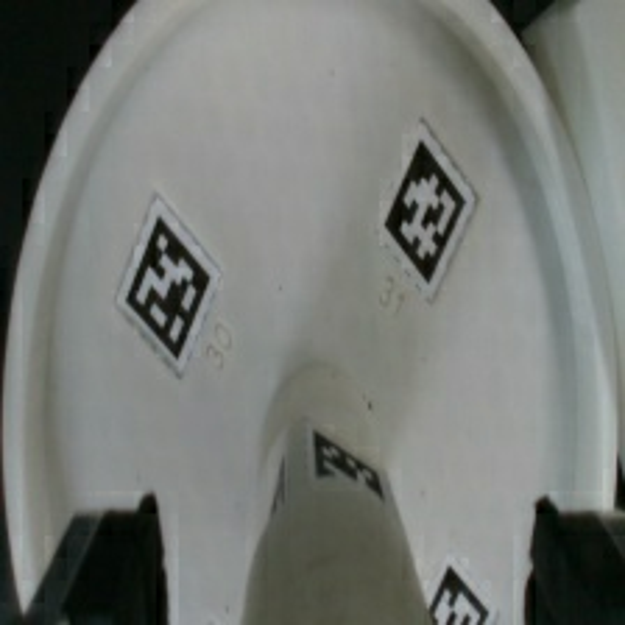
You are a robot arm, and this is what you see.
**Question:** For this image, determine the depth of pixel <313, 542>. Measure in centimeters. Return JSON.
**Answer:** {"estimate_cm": 8.9}

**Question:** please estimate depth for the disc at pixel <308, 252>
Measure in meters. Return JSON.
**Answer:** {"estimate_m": 0.150}

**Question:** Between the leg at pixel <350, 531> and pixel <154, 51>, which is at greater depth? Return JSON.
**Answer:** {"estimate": "pixel <154, 51>"}

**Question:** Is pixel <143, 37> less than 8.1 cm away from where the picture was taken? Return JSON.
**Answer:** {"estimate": false}

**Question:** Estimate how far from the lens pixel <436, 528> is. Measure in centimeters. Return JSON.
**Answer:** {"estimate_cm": 16.4}

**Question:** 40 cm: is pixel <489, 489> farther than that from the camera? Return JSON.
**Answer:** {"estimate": false}

